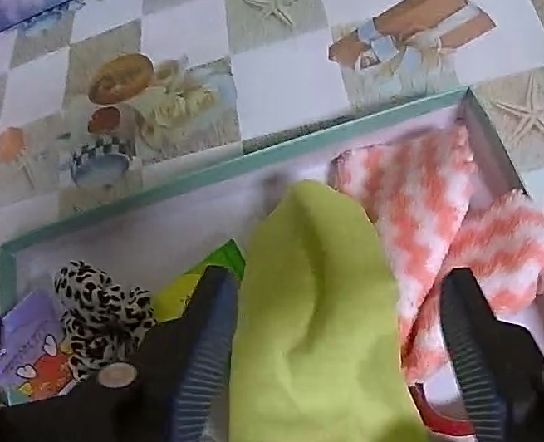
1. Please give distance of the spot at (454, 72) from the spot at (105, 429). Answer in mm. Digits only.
268
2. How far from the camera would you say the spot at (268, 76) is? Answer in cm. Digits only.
30.4
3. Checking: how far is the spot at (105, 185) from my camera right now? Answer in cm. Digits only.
31.4
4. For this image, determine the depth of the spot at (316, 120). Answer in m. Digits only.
0.287
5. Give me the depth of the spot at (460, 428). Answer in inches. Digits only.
8.1
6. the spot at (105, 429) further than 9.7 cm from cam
No.
